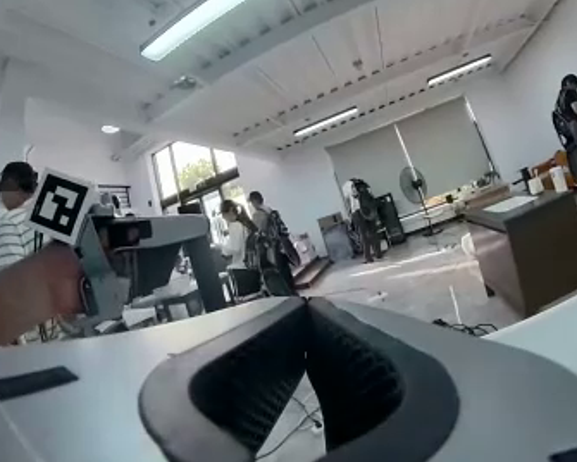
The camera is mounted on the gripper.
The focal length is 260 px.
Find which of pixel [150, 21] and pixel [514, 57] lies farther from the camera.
pixel [514, 57]
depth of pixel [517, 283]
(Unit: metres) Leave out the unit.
1.18
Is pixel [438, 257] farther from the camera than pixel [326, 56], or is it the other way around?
pixel [438, 257]
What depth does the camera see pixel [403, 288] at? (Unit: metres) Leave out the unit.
2.89
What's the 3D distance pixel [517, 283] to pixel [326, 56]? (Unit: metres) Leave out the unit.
3.10
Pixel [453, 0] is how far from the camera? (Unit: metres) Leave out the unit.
1.94
